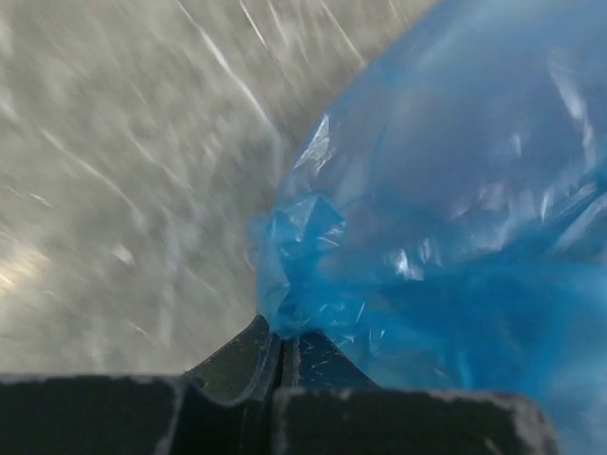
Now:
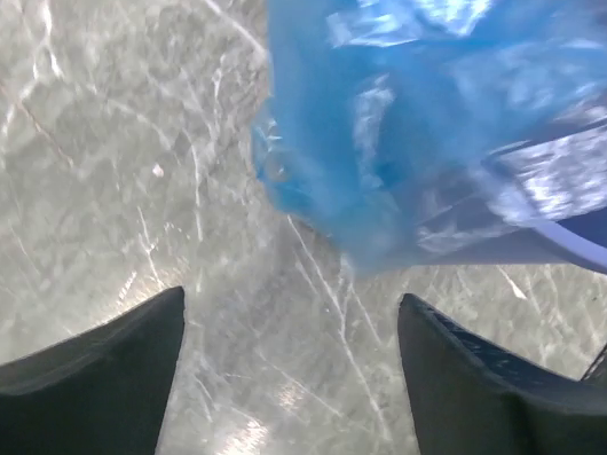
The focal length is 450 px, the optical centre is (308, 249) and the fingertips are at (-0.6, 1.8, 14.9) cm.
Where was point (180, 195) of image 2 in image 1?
[148, 288]
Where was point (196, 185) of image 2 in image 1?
[170, 277]
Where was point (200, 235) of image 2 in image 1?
[168, 340]
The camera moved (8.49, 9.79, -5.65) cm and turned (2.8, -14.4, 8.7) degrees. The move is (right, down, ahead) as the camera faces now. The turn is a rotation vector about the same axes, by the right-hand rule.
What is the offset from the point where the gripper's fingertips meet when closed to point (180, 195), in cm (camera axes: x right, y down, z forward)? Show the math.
Match in image 1: (148, 288)
Lens distortion: small
With the camera's turn undone = (148, 288) rotated by (-2.8, 14.4, -8.7) degrees = (275, 322)
Parallax in y = 322 - 195 = 127 px
Pixels from centre = 322 - 249 = 73 px
Depth = (focal length * move down - pixels from centre * move ahead) / parallax = (450 * 9.79 - 73 * (-5.65)) / 127 = (4405.5 - (-412.45)) / 127 = 4817.95 / 127 = 37.9 cm
Right of the camera = (x - centre x) * depth / focal length = (180 - 308) * 37.9 / 450 = -10.8 cm
Down from the camera = (y - centre y) * depth / focal length = (195 - 249) * 37.9 / 450 = -4.5 cm
Offset = (right, down, depth) - fingertips = (-10.8, -4.5, 37.9) - (-0.6, 1.8, 14.9) = (-10.2, -6.3, 23.0) cm
Between the fingers? no
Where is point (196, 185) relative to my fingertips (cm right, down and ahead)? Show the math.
Match in image 1: (170, 277)
Lens distortion: small
With the camera's turn undone = (170, 277) rotated by (-2.8, 14.4, -8.7) degrees = (294, 309)
Parallax in y = 309 - 185 = 124 px
Pixels from centre = 309 - 249 = 60 px
Depth = (focal length * move down - pixels from centre * move ahead) / parallax = (450 * 9.79 - 60 * (-5.65)) / 124 = (4405.5 - (-339)) / 124 = 4744.5 / 124 = 38.3 cm
Right of the camera = (x - centre x) * depth / focal length = (196 - 308) * 38.3 / 450 = -9.5 cm
Down from the camera = (y - centre y) * depth / focal length = (185 - 249) * 38.3 / 450 = -5.4 cm
Offset = (right, down, depth) - fingertips = (-9.5, -5.4, 38.3) - (-0.6, 1.8, 14.9) = (-8.9, -7.2, 23.4) cm
Between the fingers? no
